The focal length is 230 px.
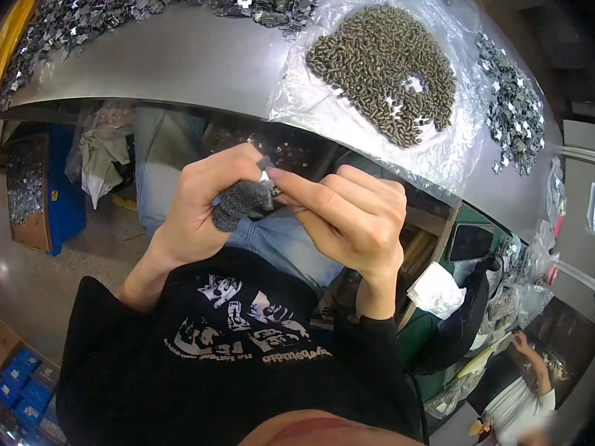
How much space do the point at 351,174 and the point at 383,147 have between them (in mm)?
139

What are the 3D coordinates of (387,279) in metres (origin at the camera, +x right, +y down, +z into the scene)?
(0.101, 0.063, 0.238)

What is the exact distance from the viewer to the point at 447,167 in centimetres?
30.9

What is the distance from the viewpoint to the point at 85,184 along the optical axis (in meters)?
0.426

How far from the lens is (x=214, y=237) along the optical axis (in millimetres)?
177

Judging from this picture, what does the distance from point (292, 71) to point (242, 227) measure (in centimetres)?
31.8

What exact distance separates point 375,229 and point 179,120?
1.391 ft

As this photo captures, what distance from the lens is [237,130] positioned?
91.2cm

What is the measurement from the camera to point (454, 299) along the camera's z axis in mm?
365

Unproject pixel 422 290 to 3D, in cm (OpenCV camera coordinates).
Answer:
(23.4, 12.3, 37.2)

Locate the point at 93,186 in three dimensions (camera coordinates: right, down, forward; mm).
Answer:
(-558, -105, 445)

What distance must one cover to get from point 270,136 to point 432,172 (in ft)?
2.613

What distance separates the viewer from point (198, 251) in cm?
18.4

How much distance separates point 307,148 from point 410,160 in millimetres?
764

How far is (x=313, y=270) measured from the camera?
0.490 metres

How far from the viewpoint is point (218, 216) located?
167 mm

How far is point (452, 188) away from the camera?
1.054 feet
